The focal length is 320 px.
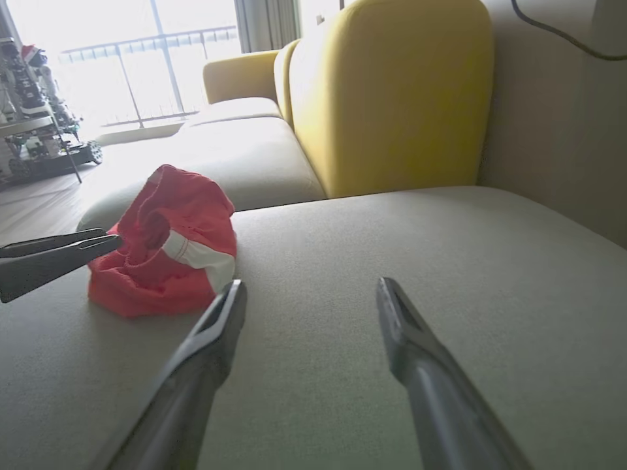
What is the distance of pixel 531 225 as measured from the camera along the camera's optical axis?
37.4 cm

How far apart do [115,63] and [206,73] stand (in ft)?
4.260

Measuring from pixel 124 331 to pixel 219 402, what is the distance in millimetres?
127

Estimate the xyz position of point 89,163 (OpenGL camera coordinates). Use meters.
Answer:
(-1.862, 0.595, -2.613)

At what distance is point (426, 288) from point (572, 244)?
0.569ft

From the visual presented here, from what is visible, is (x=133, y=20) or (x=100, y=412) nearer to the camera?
(x=100, y=412)

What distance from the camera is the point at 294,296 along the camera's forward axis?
30.0cm

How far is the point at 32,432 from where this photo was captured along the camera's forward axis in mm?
208

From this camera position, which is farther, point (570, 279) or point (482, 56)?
point (482, 56)

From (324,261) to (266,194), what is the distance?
39.1 cm

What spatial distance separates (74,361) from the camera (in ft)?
0.847

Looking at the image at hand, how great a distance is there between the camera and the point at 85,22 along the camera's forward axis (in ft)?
9.166

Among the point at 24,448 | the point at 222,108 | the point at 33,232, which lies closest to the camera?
the point at 24,448

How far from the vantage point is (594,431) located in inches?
7.07

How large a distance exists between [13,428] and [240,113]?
5.649 ft

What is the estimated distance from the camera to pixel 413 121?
576 mm

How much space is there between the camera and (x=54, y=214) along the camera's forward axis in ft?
5.603

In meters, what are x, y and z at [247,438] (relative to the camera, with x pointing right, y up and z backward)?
(-0.040, -0.124, -0.196)

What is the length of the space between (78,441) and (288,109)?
1.595 metres

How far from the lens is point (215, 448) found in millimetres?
193

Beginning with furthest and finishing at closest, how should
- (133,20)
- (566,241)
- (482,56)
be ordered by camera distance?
(133,20)
(482,56)
(566,241)

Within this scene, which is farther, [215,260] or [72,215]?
[72,215]

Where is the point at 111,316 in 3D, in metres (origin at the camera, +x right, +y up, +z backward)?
(-0.192, -0.077, -0.301)
